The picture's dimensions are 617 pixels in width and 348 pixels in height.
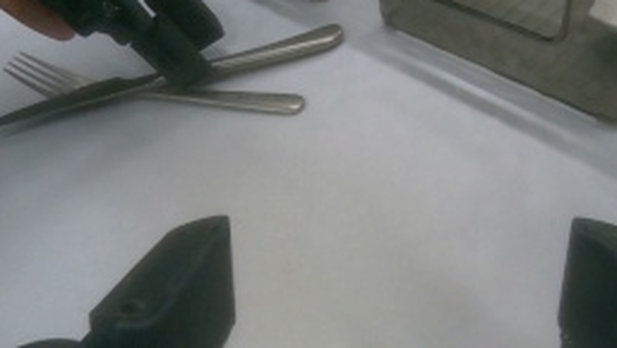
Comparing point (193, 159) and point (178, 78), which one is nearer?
point (193, 159)

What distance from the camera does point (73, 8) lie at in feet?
0.789

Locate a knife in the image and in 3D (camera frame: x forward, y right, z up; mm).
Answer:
(70, 104), at (325, -140, 41)

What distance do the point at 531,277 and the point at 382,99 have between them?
0.389 feet

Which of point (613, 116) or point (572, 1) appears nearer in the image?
point (572, 1)

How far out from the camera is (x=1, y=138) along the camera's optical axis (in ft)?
1.088

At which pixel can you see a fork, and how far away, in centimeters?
(224, 99), 29.2 centimeters

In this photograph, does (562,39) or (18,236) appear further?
(18,236)

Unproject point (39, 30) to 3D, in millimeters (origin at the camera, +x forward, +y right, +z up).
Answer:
(257, -123, 66)

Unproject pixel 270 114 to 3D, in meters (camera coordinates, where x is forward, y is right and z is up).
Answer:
(0.280, -0.019, 0.031)

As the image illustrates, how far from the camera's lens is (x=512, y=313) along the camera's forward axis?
0.176 metres

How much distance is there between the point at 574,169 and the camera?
206mm

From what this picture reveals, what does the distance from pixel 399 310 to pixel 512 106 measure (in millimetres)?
113

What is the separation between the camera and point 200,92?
0.992 ft

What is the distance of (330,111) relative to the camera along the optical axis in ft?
0.879

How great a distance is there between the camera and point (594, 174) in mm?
202

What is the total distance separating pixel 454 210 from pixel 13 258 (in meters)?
0.212

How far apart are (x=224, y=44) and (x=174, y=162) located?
9.5 cm

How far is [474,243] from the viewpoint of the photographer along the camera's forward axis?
7.77 inches
